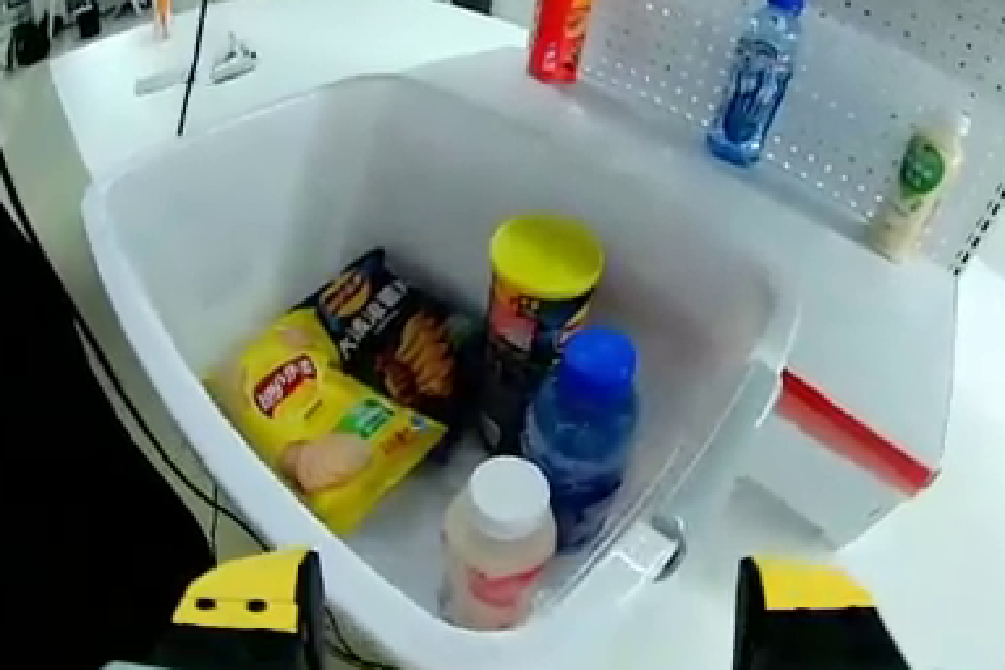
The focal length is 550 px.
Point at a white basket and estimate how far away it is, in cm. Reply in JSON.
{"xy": [194, 242], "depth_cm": 38.3}
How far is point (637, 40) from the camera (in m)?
0.68
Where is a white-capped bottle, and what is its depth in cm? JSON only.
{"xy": [501, 543], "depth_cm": 24.6}
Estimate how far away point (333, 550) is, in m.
0.17
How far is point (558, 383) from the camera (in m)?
0.29
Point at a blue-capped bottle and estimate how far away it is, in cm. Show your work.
Pixel: (579, 425)
Opposite edges: (527, 424), (629, 450)
Span in pixels = √((629 − 527)² + (450 − 424)²) = 105 px
Physical span ≈ 6.0 cm
Depth = focal length × physical span / span in pixels = 550 × 6.0 / 105 = 31.4 cm
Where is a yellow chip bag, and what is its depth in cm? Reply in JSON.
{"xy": [317, 425], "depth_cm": 38.5}
